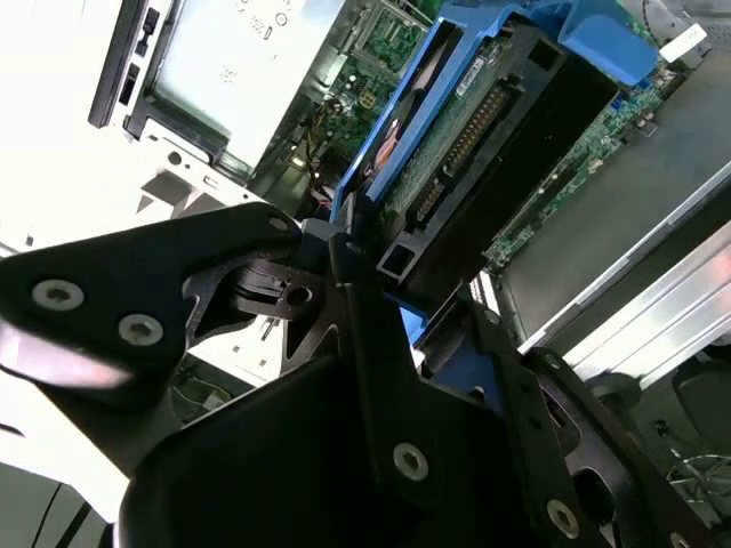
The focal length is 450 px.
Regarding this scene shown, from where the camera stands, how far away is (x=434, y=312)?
138 mm

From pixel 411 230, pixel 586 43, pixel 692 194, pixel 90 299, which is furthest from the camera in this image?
pixel 692 194

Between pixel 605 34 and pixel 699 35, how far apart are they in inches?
11.58

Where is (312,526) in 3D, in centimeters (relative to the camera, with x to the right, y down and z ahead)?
(-0.7, 3.3, 5.9)

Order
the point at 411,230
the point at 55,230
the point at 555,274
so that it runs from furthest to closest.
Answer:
the point at 55,230, the point at 555,274, the point at 411,230

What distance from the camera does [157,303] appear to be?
0.240ft

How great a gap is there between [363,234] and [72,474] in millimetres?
90

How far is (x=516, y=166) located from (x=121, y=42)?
0.247m

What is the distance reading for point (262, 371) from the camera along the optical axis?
0.615 m

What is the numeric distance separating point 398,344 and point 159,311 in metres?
0.044

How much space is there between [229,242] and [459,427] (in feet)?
0.193

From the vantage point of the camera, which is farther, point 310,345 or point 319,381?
point 310,345

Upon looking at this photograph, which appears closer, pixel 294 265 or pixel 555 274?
pixel 294 265

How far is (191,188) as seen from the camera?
0.473 meters

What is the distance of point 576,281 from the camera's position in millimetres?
341

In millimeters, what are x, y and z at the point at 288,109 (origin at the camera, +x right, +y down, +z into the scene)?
(-47, -102, 281)

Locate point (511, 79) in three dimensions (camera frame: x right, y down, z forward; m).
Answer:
(0.035, -0.046, 0.107)

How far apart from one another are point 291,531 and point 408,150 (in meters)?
0.111

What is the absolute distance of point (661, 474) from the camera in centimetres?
9.6

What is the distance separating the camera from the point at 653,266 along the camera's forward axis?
0.948 feet

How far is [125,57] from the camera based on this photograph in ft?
0.846

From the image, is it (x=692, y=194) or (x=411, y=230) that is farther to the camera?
(x=692, y=194)

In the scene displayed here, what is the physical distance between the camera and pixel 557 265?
1.238 feet
